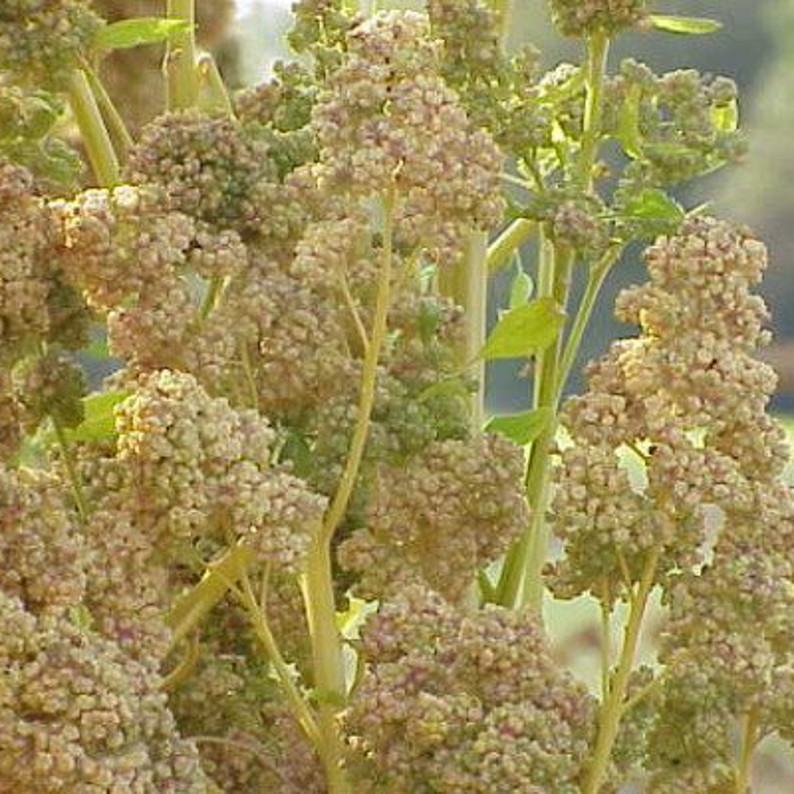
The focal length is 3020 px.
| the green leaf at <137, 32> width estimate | 5 mm |
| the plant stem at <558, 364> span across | 5 mm |
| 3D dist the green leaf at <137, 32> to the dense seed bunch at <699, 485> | 120 mm |
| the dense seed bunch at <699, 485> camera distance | 487 mm |
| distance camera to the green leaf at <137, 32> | 503 mm |
